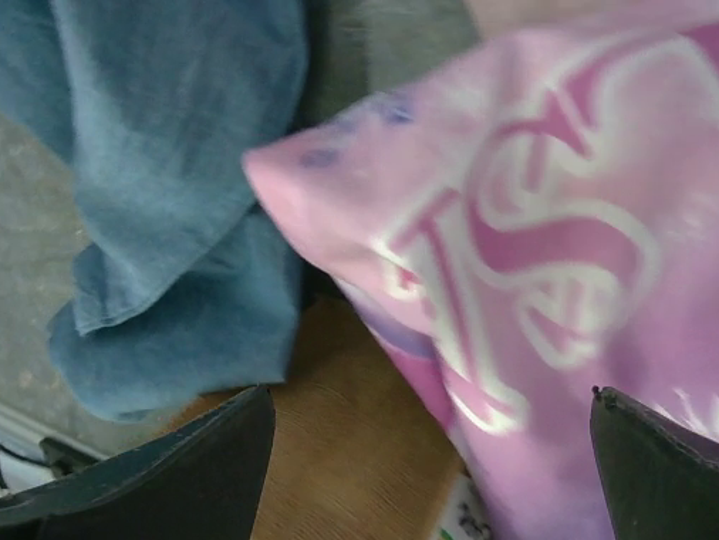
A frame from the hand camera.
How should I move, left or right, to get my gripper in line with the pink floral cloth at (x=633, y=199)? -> Right
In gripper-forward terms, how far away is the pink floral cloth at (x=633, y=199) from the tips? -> Approx. 4.1 cm
